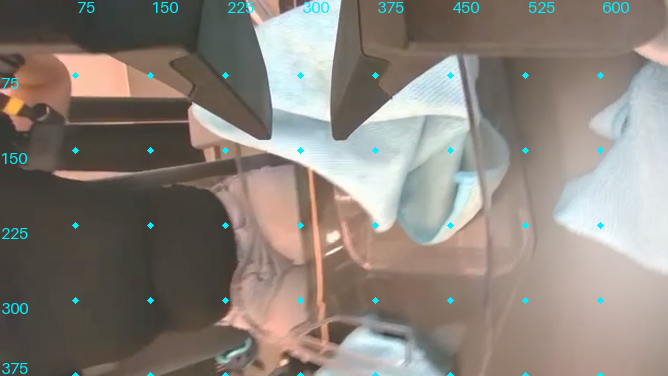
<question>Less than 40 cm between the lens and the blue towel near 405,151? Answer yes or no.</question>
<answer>yes</answer>
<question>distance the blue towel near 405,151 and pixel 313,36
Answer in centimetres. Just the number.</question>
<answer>7.9</answer>
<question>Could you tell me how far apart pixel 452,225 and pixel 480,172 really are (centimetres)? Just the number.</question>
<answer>3.3</answer>
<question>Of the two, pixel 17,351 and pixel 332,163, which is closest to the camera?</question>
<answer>pixel 332,163</answer>
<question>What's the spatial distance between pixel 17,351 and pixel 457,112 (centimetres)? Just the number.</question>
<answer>61.1</answer>
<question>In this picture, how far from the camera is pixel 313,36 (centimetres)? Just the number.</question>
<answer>18.2</answer>
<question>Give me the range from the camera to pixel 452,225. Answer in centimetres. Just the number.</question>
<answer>18.1</answer>
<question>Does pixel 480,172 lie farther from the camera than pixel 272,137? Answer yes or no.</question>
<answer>no</answer>
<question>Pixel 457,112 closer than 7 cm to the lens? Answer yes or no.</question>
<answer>no</answer>
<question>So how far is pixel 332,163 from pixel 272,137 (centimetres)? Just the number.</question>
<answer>3.9</answer>
